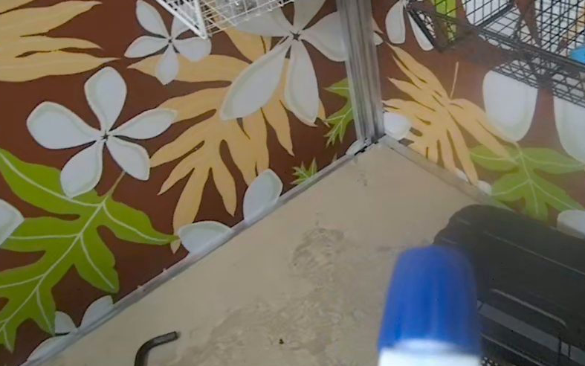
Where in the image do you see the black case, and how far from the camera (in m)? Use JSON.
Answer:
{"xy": [557, 306], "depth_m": 0.448}

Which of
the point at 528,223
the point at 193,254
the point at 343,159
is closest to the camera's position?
the point at 528,223

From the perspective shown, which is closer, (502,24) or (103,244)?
(502,24)

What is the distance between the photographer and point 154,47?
0.626m

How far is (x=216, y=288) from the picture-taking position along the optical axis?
67.4cm

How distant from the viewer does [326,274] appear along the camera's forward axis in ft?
2.110

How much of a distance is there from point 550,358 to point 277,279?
1.104 ft

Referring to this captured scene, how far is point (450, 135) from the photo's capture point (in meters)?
0.713

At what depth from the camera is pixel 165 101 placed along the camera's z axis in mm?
662

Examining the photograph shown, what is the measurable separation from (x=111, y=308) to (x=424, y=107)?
19.79 inches

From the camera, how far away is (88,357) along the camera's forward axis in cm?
64.5

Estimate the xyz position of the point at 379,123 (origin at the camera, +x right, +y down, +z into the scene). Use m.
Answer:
(0.155, -0.096, 0.849)

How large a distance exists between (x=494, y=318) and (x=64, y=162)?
1.621ft

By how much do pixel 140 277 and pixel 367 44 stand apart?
17.67 inches

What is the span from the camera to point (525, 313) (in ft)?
1.491

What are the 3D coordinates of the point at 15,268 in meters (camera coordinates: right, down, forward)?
(-0.298, 0.085, 0.657)

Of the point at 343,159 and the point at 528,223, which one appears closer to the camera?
the point at 528,223

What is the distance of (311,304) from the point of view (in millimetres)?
614
